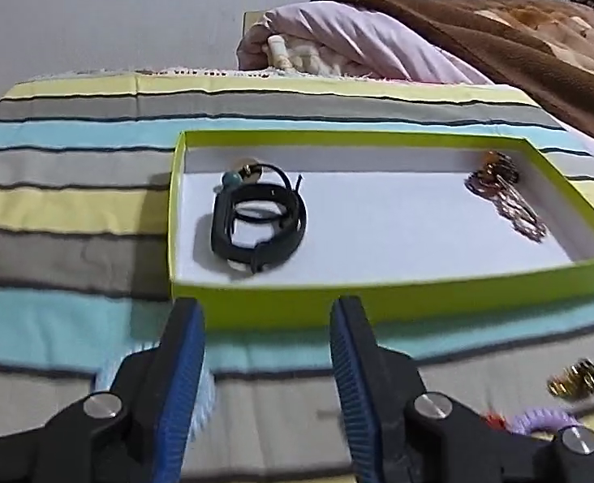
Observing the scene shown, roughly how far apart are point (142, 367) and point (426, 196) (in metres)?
0.29

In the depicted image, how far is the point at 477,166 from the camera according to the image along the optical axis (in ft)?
1.26

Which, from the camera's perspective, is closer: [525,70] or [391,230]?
[391,230]

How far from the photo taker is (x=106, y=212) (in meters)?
0.30

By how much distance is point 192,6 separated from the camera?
1.30m

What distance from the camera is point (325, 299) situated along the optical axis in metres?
0.23

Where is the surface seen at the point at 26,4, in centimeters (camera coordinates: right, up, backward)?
(-67.2, 57.5, -100.5)

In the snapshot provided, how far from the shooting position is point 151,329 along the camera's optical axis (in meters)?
0.23

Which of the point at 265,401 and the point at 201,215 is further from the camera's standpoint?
the point at 201,215

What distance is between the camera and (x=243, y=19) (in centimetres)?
143.7

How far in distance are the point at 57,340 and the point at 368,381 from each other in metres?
0.18

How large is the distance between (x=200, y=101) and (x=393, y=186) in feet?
0.64

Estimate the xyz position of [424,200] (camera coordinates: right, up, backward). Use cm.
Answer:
(9.1, 2.8, -34.8)

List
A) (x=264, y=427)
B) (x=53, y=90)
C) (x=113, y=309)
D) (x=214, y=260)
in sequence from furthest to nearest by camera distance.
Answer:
(x=53, y=90) → (x=214, y=260) → (x=113, y=309) → (x=264, y=427)

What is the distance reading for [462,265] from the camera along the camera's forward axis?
0.977ft

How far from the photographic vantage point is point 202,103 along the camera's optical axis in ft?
1.41

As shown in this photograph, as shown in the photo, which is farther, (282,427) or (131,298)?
(131,298)

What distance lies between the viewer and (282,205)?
32.0 centimetres

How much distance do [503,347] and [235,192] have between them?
182 millimetres

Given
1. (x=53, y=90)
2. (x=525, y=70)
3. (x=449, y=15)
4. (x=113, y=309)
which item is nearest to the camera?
(x=113, y=309)

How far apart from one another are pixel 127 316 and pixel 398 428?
0.618ft

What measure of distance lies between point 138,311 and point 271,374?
0.245 feet

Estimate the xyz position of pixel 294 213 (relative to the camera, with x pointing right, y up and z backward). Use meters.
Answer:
(-0.002, 0.016, -0.289)
